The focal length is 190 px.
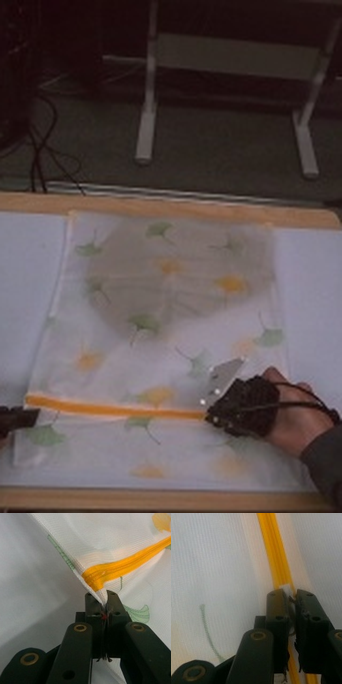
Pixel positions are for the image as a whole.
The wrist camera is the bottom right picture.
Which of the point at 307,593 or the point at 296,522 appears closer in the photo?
the point at 307,593

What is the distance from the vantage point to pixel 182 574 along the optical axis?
0.102 m

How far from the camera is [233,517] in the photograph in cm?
10.6

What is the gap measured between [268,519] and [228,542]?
25 millimetres

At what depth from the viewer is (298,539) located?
11.3cm

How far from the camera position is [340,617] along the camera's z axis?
0.099 metres

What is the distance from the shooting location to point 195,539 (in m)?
0.115

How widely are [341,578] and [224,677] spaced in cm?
9.1

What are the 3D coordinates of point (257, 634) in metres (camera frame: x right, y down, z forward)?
(0.001, 0.013, 0.072)

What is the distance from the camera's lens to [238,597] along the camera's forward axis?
0.104m

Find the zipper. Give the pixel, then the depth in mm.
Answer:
(271,536), 102 mm

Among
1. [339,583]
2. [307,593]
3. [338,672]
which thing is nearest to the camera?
[338,672]

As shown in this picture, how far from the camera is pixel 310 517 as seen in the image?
0.117m

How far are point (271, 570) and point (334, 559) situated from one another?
44 millimetres

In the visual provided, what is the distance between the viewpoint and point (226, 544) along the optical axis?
10.2 centimetres

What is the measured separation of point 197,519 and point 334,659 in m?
0.109

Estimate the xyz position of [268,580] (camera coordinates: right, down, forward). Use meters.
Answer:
(0.007, -0.010, 0.105)

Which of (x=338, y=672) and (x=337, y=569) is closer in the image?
(x=338, y=672)
